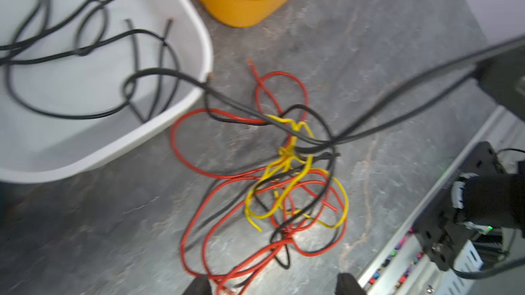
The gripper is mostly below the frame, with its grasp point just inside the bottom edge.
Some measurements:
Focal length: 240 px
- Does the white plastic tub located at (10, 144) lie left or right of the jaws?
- Easy: left.
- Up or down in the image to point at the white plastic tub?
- Up, toward the white plastic tub.
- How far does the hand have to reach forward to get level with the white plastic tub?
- Still 9.5 cm.
